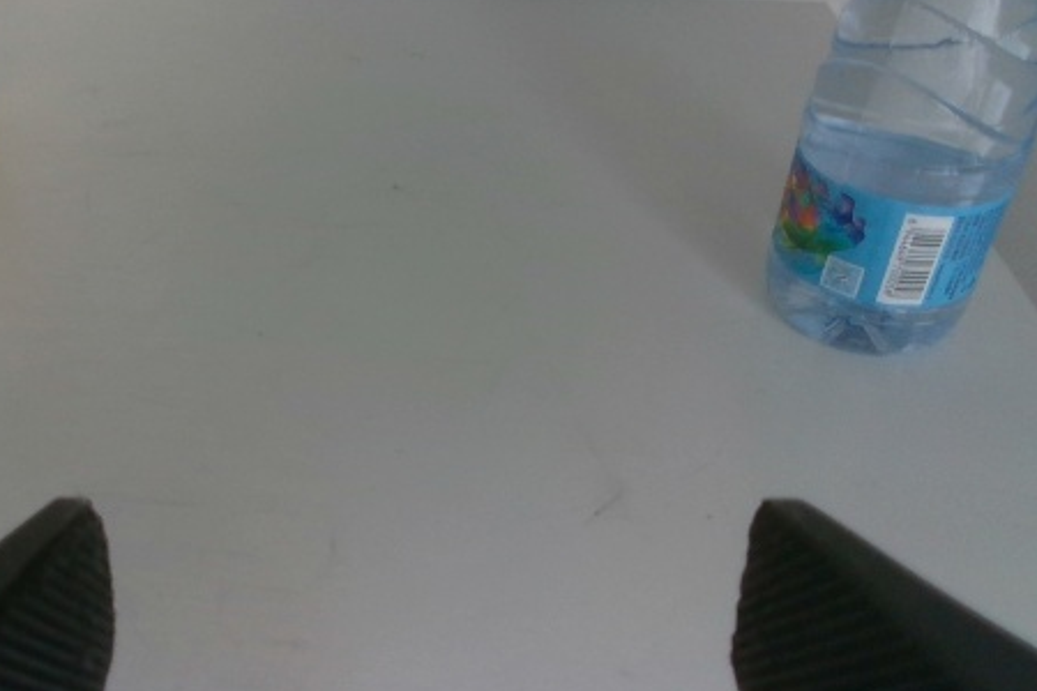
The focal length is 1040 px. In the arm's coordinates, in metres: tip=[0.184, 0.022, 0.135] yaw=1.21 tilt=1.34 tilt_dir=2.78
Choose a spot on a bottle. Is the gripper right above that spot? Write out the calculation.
Bottle: pixel (925, 102)
Where the gripper would land: below the picture
Error right in the picture ~ 0.148 m
Error up in the picture ~ 0.194 m
Picture right, in the arm's axes = (cos(yaw), sin(yaw)) = (cos(1.21), sin(1.21)) = (0.353, 0.936)
Picture up, in the arm's axes = (-sin(yaw), cos(yaw)) = (-0.936, 0.353)
Move = error right * picture right + error up * picture up = 0.148 * (0.353, 0.936) + 0.194 * (-0.936, 0.353) = (-0.129, 0.207) m
Target = tip + move = (0.184, 0.022) + (-0.129, 0.207) = (0.055, 0.229) m
Length of the move = sqrt((-0.129)**2 + 0.207**2) = 0.244 m
Lined up (within 0.02 m)? 0.244 >= 0.02, so no
